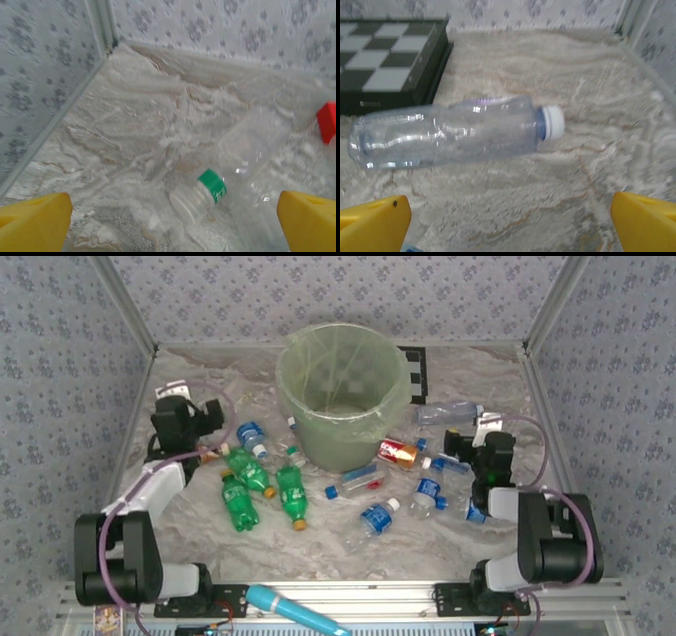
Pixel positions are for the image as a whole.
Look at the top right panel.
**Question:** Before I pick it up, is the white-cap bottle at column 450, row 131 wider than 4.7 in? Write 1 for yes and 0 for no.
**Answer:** 0

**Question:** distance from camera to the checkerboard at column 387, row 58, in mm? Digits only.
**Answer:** 255

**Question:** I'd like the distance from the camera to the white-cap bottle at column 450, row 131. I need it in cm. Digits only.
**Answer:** 17.4

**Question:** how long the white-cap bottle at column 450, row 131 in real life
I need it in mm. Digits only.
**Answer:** 183

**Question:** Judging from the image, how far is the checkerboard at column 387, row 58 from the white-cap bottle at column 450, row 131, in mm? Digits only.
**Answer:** 159

